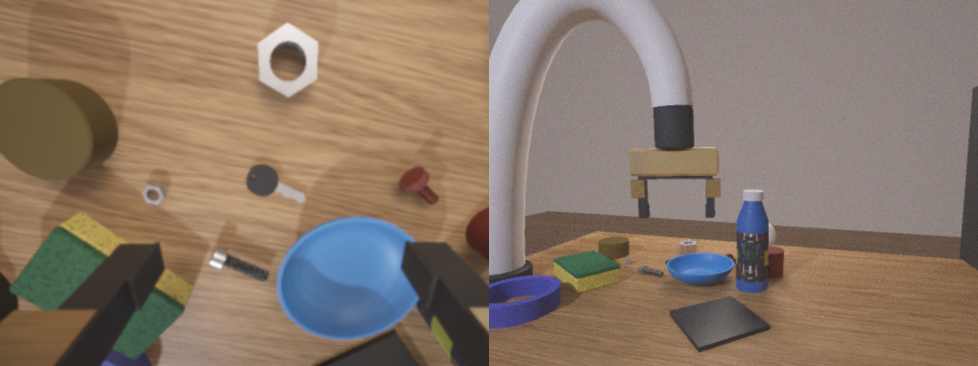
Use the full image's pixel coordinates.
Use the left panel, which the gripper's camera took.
what's the real distance the cylinder located at [51, 126] to the key located at [270, 183]
Give it in cm. Answer: About 13 centimeters.
Tell which is farther away: the cylinder located at [51, 126] or the bowl located at [346, 278]. Answer: The bowl, by depth.
What's the camera's distance to the sponge located at [77, 262] in cm? Answer: About 20 centimeters.
I want to know how far the key located at [270, 183] is from the camera. Give it in cm. Answer: 19 centimeters or so.
camera to the nut located at [304, 44] distance pls
Give it in cm. Answer: Maybe 15 centimeters.
Range to the spot at pixel [266, 324] in cm? Answer: Somewhere near 23 centimeters.
closer to camera: the spot at pixel [69, 99] or the spot at pixel [256, 251]? Answer: Going with the spot at pixel [69, 99].
